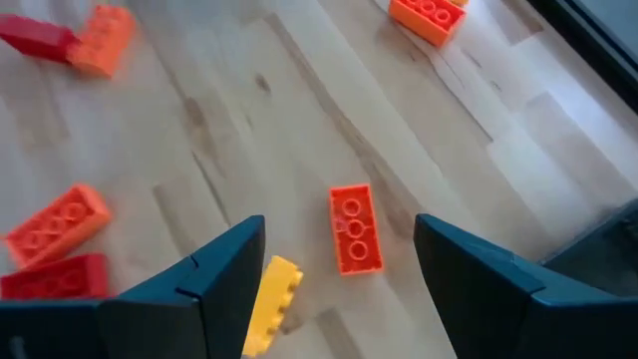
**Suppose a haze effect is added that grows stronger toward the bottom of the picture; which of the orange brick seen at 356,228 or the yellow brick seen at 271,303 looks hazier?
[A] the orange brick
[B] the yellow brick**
[B]

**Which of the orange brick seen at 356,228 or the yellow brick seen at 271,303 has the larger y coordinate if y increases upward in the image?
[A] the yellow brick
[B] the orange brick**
[B]

